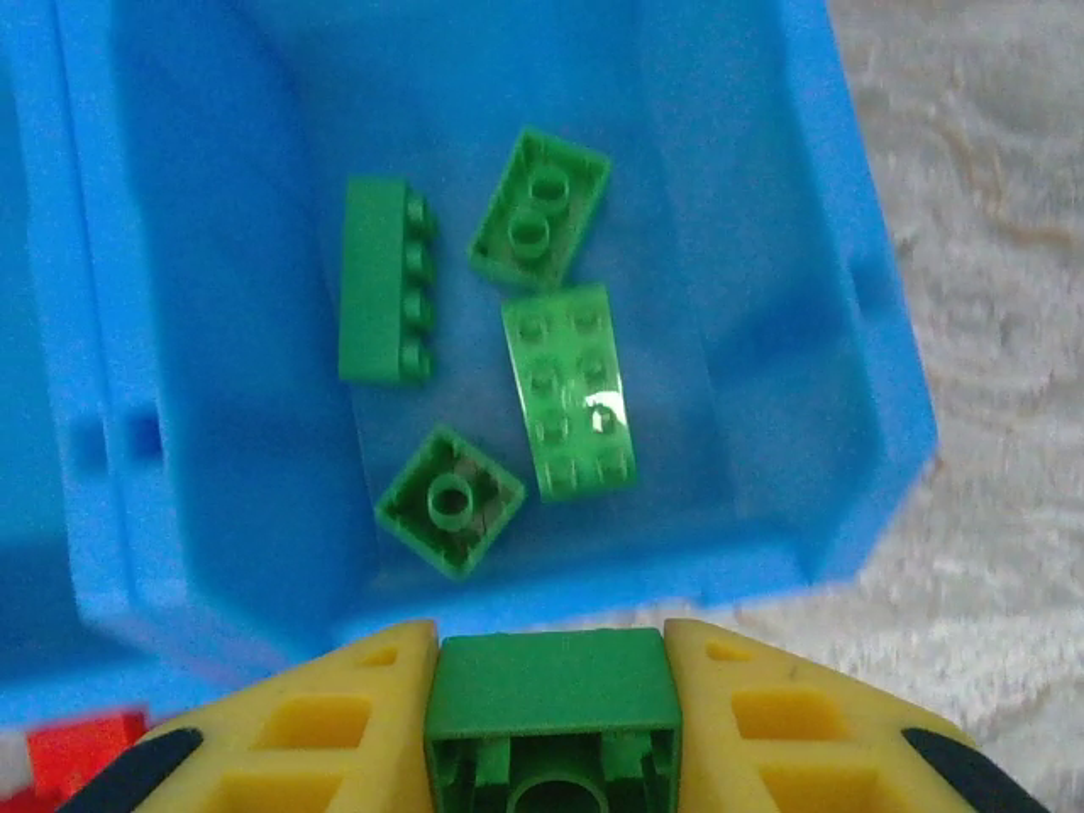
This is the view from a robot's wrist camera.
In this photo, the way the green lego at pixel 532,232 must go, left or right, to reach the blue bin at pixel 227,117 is left.
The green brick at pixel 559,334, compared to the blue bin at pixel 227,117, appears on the right side in the image.
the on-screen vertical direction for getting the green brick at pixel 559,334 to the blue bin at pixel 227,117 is up
